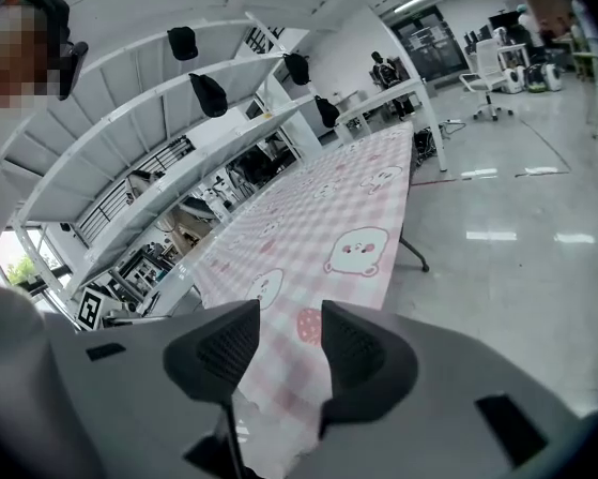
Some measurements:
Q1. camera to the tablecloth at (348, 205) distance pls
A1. 28.6 cm.

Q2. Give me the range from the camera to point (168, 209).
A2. 92.0 cm.

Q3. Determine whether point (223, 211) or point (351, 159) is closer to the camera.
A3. Point (351, 159).

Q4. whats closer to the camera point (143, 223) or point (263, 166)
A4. Point (143, 223).

